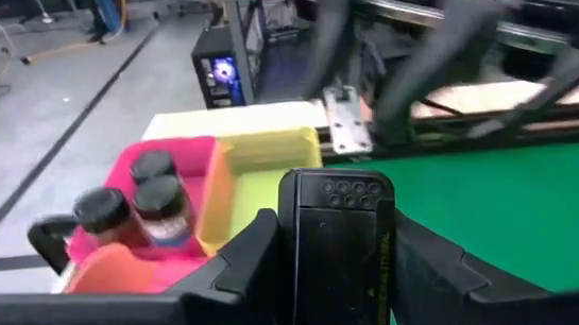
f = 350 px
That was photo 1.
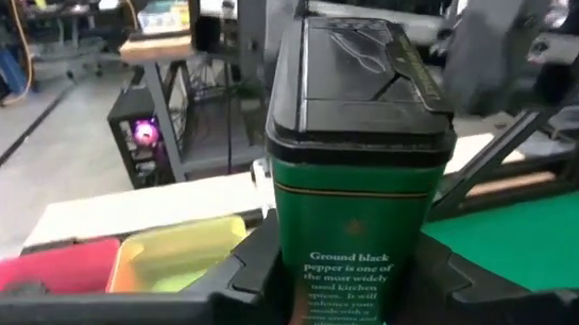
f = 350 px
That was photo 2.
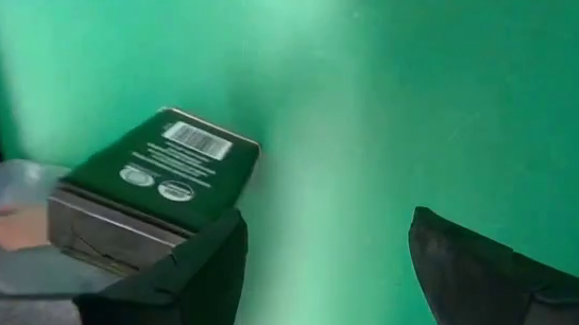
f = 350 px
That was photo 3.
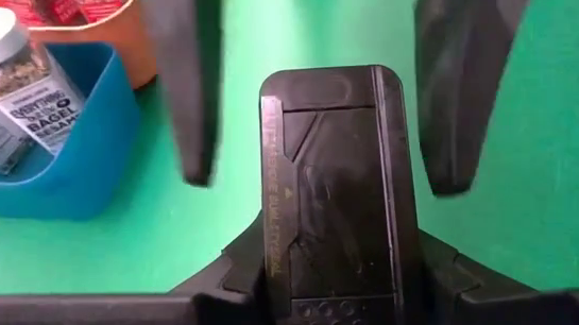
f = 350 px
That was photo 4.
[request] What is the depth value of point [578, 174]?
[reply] It's about 0.24 meters away.
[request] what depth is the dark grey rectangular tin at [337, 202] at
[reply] It's 0.07 meters away.
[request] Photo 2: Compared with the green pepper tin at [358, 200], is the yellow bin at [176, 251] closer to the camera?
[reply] no
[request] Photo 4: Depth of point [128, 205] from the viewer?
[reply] It's 0.26 meters away.
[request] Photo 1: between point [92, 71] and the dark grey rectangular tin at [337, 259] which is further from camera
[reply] Point [92, 71] is the more distant one.
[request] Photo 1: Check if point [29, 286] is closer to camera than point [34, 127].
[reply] yes
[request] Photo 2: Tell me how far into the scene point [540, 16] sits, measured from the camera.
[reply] About 0.12 meters.
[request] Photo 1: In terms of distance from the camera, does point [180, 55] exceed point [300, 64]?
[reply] yes
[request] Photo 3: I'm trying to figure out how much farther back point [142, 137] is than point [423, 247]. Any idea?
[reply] That's about 0.06 meters.
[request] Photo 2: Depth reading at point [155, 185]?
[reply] Around 1.93 meters.
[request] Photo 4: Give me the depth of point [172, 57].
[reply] About 0.07 meters from the camera.
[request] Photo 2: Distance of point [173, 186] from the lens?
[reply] Roughly 0.55 meters from the viewpoint.
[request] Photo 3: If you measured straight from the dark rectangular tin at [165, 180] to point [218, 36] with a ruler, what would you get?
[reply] Roughly 0.07 meters in a straight line.
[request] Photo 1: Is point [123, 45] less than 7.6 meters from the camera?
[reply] yes
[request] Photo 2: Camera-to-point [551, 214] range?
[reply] Roughly 0.43 meters.
